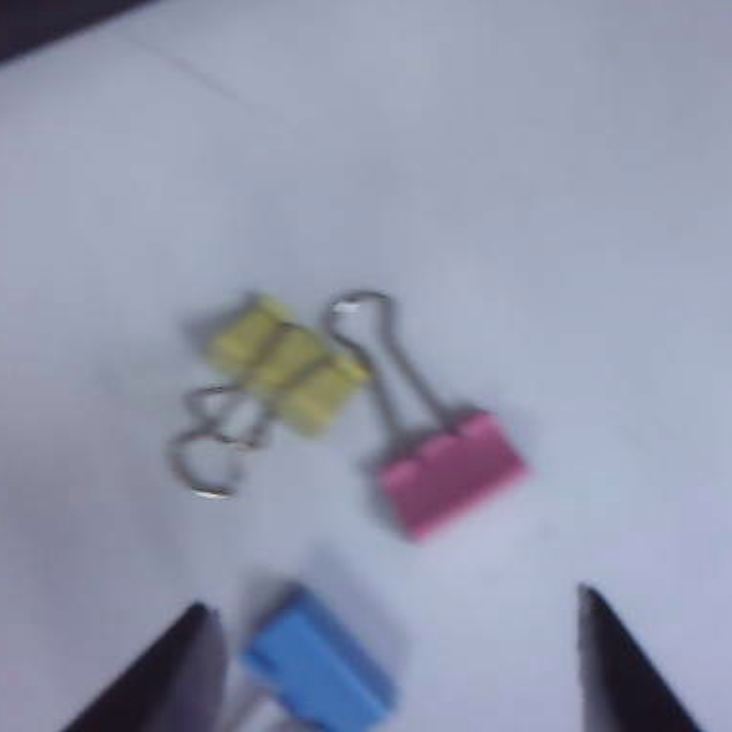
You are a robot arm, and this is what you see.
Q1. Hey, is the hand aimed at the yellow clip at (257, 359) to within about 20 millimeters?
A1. No.

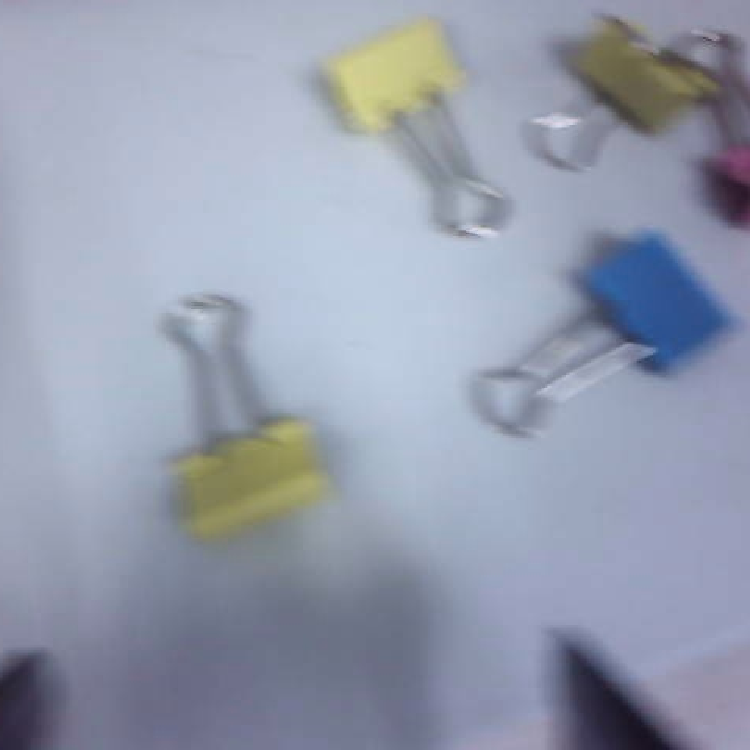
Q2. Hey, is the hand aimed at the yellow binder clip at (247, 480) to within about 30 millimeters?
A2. Yes.

